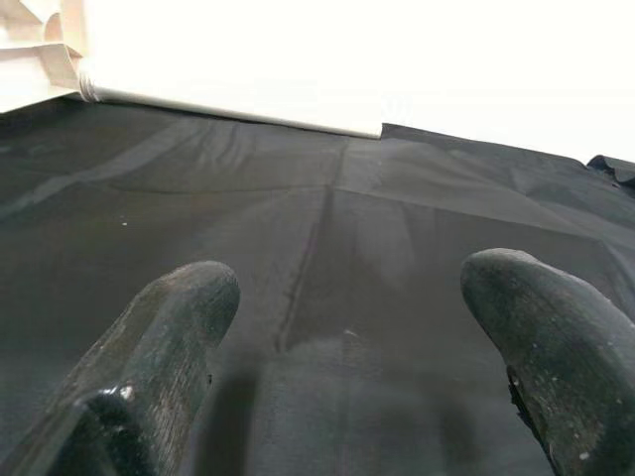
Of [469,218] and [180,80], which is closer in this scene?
[469,218]

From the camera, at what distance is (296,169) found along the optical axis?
1.207ft

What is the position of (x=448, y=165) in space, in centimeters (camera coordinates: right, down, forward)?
(13.8, -7.0, 42.3)

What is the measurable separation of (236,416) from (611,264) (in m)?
0.27

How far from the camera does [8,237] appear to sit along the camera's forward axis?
0.21 metres

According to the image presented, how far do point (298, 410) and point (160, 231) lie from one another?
0.14 m

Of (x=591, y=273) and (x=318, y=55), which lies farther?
(x=318, y=55)

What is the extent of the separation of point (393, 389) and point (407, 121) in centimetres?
46.7

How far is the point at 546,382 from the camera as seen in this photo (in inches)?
2.82

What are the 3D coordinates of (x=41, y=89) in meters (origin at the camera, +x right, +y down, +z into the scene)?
(-0.290, -0.149, 0.420)

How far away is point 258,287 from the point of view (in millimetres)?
204

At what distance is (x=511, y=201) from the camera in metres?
0.35

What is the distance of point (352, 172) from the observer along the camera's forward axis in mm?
377

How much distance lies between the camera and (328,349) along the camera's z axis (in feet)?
0.56

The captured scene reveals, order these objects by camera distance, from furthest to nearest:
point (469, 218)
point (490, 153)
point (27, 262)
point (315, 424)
point (490, 153) → point (469, 218) → point (27, 262) → point (315, 424)

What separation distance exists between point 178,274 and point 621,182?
0.55 meters

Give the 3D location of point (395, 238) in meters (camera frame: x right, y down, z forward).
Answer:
(0.051, 0.005, 0.266)

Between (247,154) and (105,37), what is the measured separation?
305 millimetres

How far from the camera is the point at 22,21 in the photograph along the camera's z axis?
386 mm

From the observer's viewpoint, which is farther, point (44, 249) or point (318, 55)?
point (318, 55)

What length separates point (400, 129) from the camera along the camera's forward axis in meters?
0.54

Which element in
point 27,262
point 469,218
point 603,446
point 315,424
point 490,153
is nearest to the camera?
point 603,446

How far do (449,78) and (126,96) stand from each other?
41.6 centimetres
